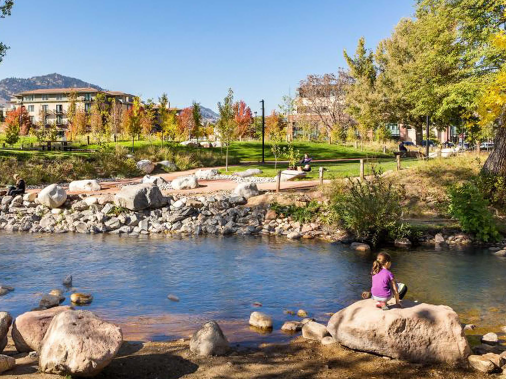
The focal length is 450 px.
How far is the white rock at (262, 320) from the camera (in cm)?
714.1
